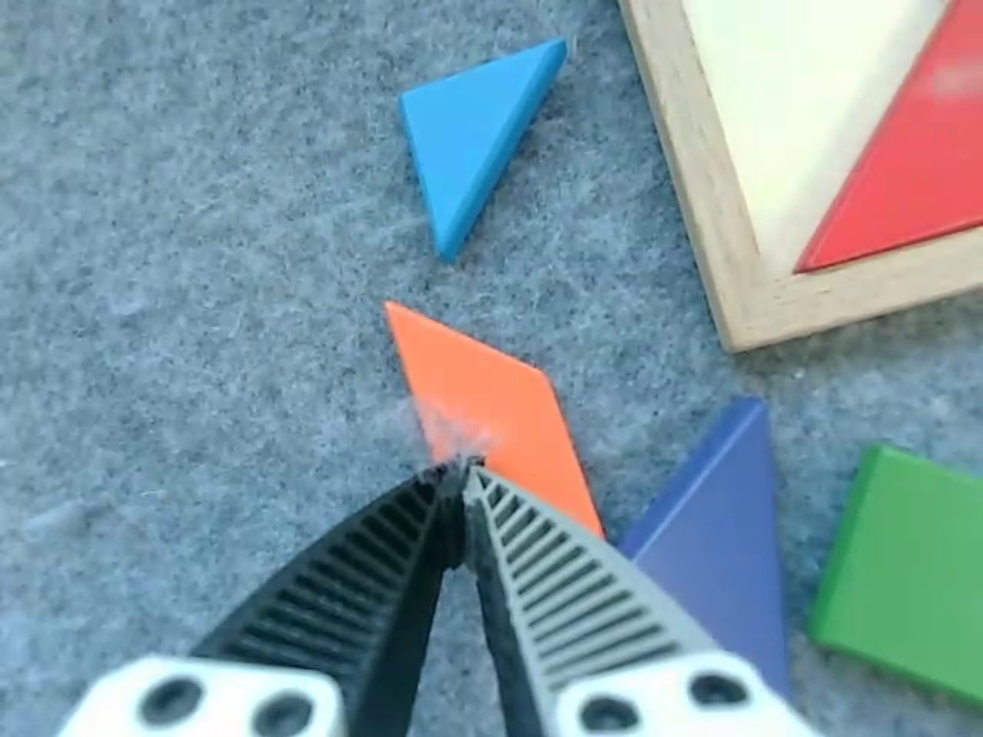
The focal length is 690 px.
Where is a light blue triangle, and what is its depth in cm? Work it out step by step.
Position in the image: (469, 131)
Edges: (402, 93), (512, 154)
Size in the image = √((512 - 402)² + (154 - 93)²) = 126 px
Real size ≈ 2.5 cm
Depth = focal length × real size / size in the image = 690 × 2.5 / 126 = 13.7 cm
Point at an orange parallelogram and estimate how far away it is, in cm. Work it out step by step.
Position in the image: (492, 413)
Edges: (478, 448), (526, 362)
Size in the image = √((526 - 478)² + (448 - 362)²) = 98 px
Real size ≈ 1.8 cm
Depth = focal length × real size / size in the image = 690 × 1.8 / 98 = 12.7 cm
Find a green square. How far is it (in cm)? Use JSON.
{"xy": [906, 570], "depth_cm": 11.4}
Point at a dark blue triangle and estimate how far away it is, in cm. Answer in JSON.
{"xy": [714, 536], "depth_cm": 11.7}
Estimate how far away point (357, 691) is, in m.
0.076
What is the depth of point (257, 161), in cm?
15.0
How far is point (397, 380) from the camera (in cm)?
14.1
